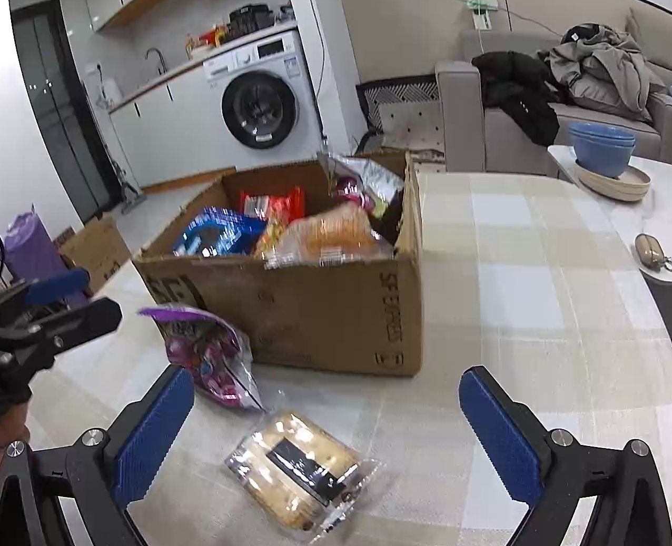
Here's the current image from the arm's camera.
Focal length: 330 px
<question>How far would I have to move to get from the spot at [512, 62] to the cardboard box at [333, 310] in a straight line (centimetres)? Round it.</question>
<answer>180 centimetres</answer>
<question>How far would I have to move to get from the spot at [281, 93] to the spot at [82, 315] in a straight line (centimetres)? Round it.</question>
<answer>202 centimetres</answer>
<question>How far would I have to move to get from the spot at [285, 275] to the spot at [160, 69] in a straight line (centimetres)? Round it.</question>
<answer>330 centimetres</answer>
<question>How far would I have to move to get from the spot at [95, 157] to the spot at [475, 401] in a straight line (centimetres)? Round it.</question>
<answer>336 centimetres</answer>
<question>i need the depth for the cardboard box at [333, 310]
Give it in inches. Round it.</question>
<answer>8 inches</answer>
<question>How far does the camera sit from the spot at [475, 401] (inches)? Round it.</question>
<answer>4 inches</answer>
